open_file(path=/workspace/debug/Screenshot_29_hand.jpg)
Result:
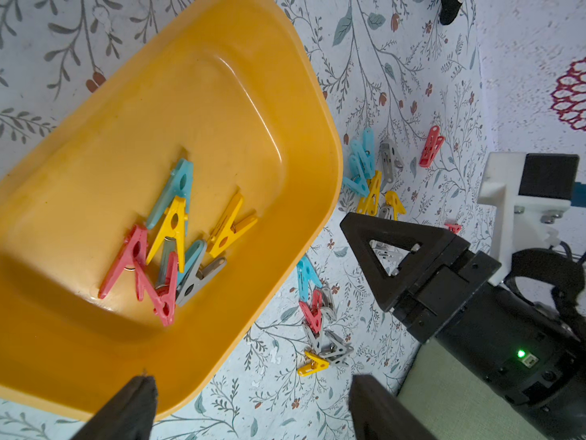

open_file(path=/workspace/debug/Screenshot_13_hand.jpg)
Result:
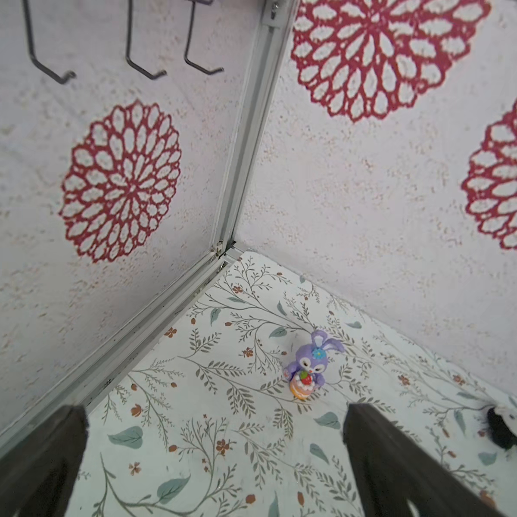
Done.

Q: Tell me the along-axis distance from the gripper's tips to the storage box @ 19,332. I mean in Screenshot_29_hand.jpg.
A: 5.2 centimeters
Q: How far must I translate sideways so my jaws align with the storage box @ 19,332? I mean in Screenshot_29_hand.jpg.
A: 13.7 centimeters left
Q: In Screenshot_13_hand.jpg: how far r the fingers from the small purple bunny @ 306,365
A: 25.9 centimeters
